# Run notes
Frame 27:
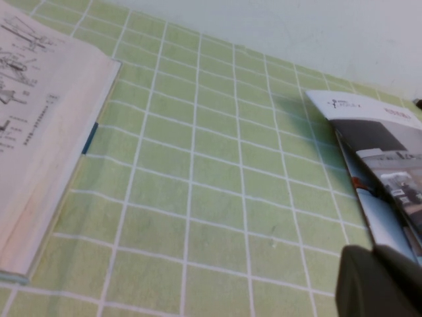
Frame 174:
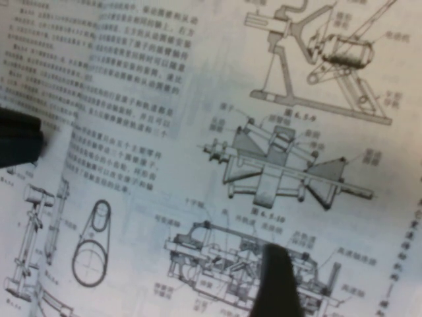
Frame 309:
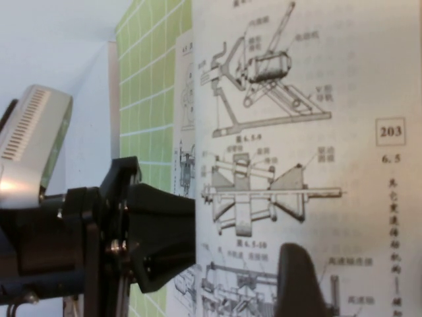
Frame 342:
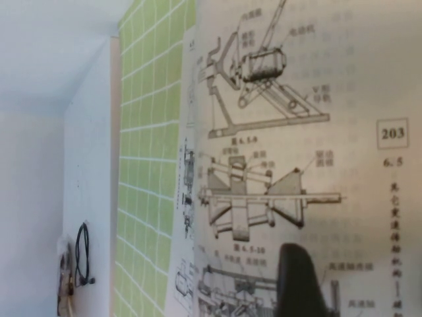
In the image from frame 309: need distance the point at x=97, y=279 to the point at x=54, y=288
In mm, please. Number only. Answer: 31
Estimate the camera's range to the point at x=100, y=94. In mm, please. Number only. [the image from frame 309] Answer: 744
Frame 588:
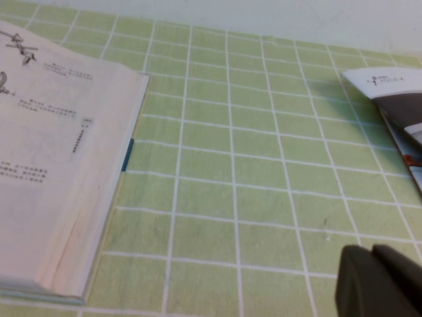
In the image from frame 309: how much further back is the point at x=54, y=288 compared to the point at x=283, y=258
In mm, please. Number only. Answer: 128
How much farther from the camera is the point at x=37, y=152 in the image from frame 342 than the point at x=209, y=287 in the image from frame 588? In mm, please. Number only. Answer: 872
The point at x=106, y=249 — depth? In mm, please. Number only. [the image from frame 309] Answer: 236
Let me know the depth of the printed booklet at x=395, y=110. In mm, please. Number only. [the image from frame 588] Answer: 412
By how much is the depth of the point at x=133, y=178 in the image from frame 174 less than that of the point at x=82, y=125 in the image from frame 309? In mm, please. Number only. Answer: 812
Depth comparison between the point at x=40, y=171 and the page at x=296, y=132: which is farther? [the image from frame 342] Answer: point at x=40, y=171
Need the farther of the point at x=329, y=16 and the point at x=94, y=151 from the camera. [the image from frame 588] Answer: point at x=329, y=16
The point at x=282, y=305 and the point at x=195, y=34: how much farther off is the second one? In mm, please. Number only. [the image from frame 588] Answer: 255
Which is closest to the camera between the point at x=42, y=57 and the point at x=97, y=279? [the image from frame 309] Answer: point at x=97, y=279
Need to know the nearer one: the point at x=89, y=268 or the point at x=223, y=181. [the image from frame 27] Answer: point at x=89, y=268
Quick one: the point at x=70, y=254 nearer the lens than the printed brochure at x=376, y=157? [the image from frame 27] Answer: Yes
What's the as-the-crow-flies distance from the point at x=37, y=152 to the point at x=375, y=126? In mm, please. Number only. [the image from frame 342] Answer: 1129
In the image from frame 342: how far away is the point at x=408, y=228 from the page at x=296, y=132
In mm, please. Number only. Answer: 55
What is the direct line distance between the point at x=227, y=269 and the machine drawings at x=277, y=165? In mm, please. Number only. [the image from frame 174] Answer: 31
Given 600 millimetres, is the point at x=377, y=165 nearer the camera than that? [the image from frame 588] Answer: Yes
